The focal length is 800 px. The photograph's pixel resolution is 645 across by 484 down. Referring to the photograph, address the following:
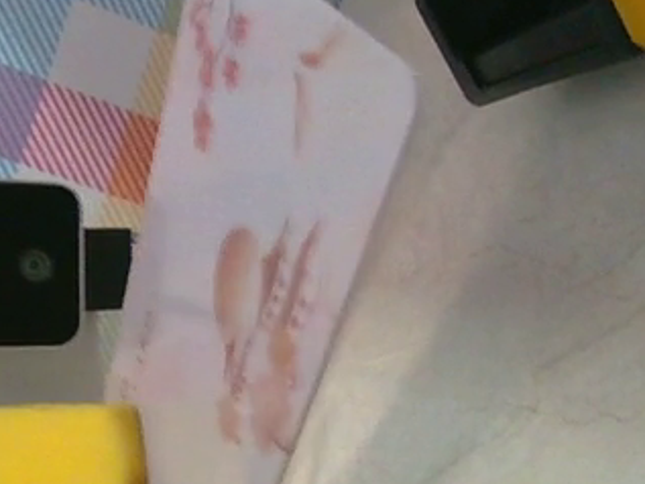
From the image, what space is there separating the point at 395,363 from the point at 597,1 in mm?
238

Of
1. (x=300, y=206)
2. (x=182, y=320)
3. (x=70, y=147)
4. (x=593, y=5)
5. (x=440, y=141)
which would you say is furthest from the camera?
(x=70, y=147)

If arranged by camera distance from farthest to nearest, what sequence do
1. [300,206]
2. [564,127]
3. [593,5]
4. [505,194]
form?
[505,194], [564,127], [593,5], [300,206]

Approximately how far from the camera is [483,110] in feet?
1.68

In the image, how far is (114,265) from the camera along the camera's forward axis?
201 millimetres

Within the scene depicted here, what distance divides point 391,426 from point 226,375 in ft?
1.36

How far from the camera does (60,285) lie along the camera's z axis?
0.629ft

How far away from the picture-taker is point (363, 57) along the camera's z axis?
0.06m

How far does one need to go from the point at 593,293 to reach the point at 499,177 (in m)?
0.12

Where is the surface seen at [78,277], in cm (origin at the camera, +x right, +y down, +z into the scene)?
(-6.1, 0.9, 19.4)

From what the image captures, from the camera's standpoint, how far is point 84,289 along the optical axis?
19.5 centimetres

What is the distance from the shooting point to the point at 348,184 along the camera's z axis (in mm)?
65

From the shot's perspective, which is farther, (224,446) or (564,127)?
(564,127)

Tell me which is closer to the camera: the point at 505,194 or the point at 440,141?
the point at 505,194

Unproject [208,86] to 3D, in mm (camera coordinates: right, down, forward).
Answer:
(-13, -18, 94)

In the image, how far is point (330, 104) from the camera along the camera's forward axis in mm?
68

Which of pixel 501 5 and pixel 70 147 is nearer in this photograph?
pixel 501 5

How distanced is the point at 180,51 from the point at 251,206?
3.3 centimetres

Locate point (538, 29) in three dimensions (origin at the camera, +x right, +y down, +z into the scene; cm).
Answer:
(9.9, -9.8, 39.7)

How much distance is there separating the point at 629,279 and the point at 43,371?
0.847ft

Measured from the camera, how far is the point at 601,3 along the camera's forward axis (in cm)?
35.5

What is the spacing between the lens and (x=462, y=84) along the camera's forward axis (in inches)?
18.02

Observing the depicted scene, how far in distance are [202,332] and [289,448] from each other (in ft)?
0.08
